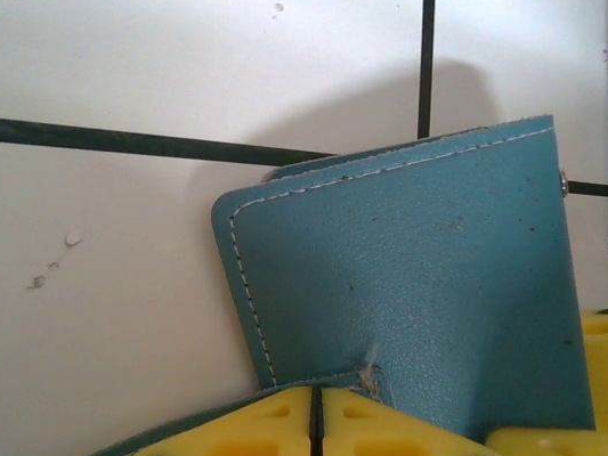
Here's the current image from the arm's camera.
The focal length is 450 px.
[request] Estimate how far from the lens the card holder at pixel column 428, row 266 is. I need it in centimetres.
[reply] approx. 9.0 centimetres
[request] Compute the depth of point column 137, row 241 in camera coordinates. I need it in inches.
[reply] approx. 3.4 inches
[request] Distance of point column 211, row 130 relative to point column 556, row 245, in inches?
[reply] approx. 3.0 inches
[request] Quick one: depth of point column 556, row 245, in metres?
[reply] approx. 0.094 metres
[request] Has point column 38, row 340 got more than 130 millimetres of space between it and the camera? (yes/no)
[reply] no
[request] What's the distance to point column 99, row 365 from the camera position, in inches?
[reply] approx. 3.3 inches
